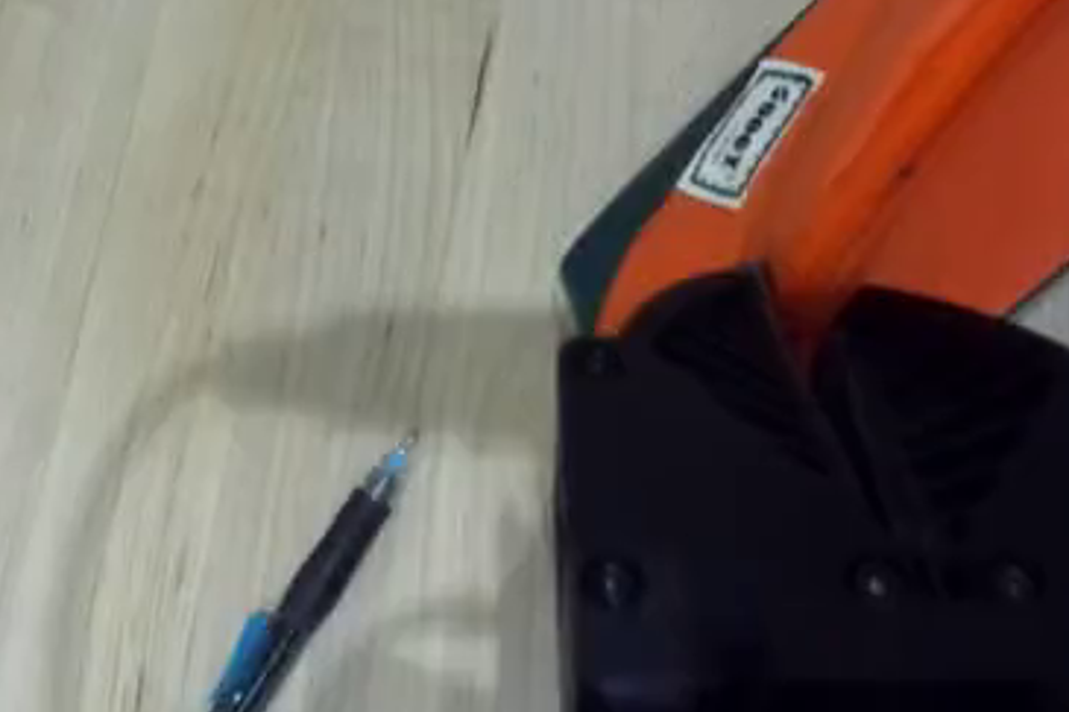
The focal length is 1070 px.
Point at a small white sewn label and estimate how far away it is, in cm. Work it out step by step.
Position in the image: (719, 174)
Endpoints: (706, 199), (791, 63)
Size in the image = sqrt((791 - 706)**2 + (199 - 63)**2) = 160 px
Real size ~ 3.3 cm
Distance from the camera = focal length * real size / size in the image = 1070 * 3.3 / 160 = 22.1 cm
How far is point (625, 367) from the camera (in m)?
0.152
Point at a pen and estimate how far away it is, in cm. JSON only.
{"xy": [276, 631], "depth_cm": 25.6}
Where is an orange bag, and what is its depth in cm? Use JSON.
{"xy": [1000, 83], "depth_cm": 20.4}
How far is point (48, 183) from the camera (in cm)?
28.8
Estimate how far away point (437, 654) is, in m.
0.258
